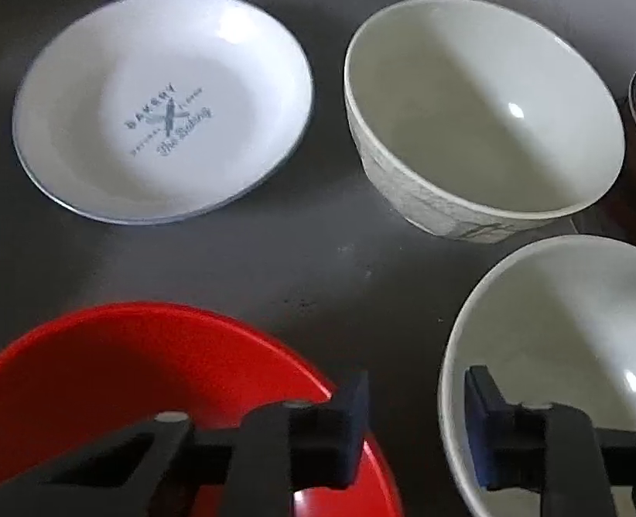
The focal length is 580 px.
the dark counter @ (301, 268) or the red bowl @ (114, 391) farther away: the dark counter
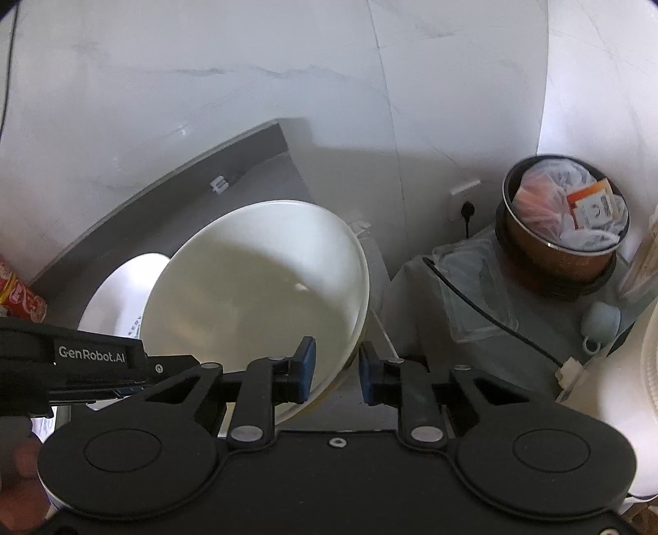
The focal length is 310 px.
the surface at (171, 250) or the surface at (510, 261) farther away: the surface at (510, 261)
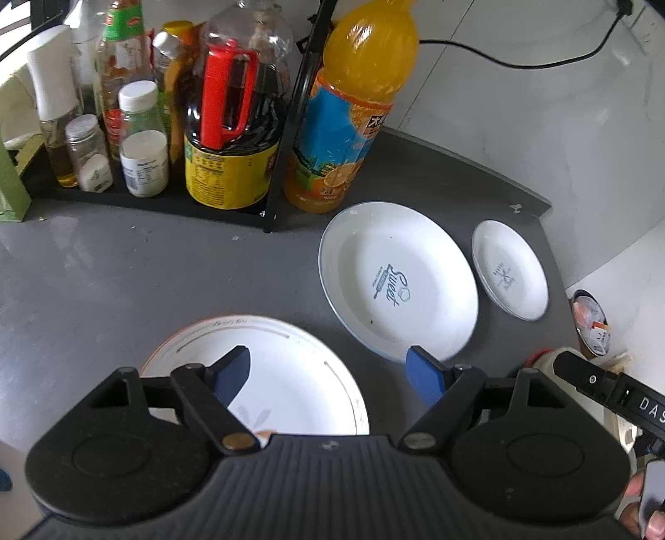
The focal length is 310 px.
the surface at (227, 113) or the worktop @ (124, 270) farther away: the worktop @ (124, 270)
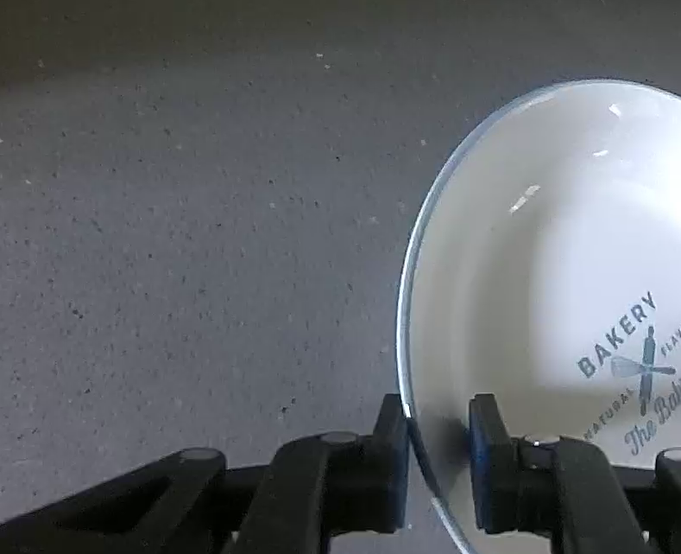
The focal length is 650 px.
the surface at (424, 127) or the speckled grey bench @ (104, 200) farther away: the surface at (424, 127)
